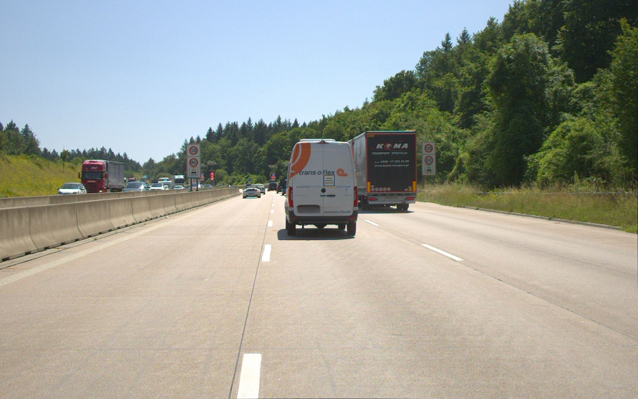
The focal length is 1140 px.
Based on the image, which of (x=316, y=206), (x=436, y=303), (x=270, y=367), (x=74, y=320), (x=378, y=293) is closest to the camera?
(x=270, y=367)

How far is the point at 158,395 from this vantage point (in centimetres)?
802

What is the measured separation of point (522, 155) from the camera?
231 feet

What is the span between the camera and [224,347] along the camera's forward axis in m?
10.3

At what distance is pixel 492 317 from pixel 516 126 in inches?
2409

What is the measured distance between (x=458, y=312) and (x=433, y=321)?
3.24 feet

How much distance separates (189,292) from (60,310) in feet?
8.38

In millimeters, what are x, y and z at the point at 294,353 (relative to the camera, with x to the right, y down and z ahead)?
(-198, 1391, 10119)

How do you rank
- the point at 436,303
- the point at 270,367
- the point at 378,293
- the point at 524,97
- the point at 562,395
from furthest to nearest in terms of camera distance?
the point at 524,97, the point at 378,293, the point at 436,303, the point at 270,367, the point at 562,395

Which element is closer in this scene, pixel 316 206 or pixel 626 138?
pixel 316 206

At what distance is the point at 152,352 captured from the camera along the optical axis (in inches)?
397

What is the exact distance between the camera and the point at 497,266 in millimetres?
20259

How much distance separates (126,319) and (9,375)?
3.65m

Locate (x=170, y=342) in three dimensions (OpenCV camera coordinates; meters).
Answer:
(-1.37, 1.37, 10.66)

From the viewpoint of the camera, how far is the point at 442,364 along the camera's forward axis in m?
9.39

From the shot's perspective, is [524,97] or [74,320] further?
[524,97]

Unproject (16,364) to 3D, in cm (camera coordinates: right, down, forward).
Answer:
(-250, 139, 945)

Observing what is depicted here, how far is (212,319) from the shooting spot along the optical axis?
41.2 ft

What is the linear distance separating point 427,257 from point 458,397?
14273mm

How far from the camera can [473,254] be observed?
23.3m

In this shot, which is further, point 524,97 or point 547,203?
point 524,97

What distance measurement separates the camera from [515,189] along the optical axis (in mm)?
64276

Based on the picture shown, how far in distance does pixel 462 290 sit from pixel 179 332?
5453mm
